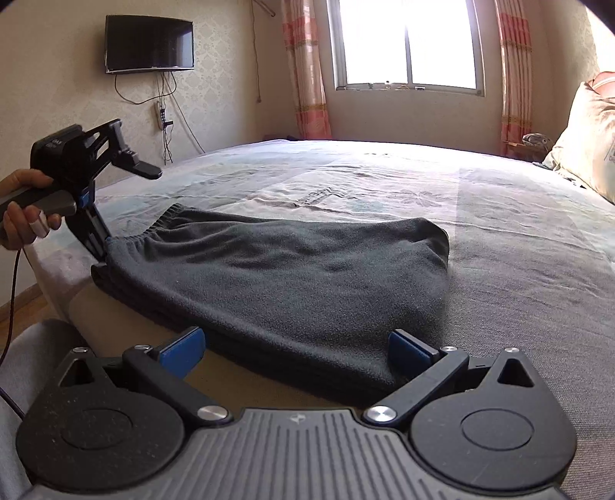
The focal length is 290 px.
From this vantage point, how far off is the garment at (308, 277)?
about 21.7 cm
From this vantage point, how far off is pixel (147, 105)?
about 149.0 cm
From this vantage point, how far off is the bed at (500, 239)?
about 28.5 cm
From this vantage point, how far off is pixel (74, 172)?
about 21.2 cm
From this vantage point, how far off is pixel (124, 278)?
about 22.3 cm
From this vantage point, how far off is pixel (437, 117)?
about 200.3 cm
